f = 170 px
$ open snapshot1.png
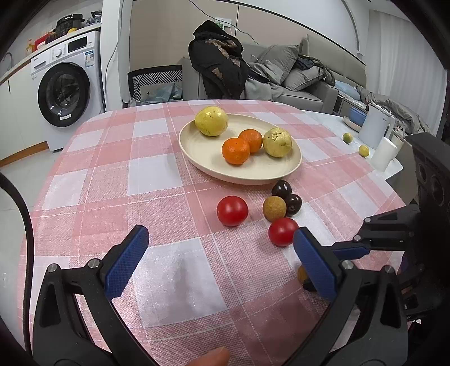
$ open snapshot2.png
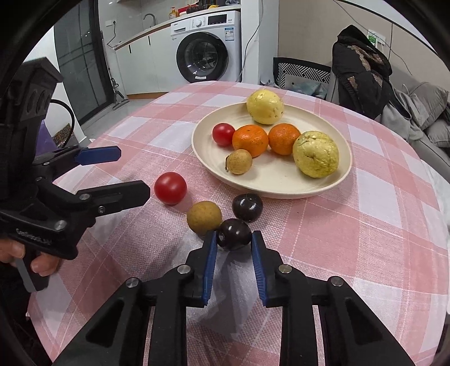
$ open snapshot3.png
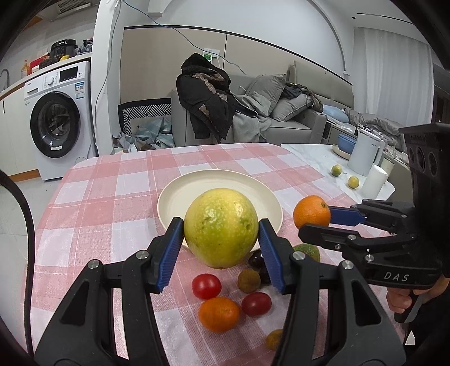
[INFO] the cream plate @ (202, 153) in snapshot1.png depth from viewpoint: 261 mm
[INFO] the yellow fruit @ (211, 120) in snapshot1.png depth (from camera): 266 mm
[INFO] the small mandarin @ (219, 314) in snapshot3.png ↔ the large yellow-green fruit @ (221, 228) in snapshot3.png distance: 98 mm
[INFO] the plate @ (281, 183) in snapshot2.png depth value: 172 mm
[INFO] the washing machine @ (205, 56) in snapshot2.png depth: 1125 mm
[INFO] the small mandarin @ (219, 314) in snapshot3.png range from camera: 120 mm
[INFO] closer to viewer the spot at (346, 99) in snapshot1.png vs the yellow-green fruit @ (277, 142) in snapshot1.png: The yellow-green fruit @ (277, 142) in snapshot1.png
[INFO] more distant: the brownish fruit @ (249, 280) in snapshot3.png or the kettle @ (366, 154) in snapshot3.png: The kettle
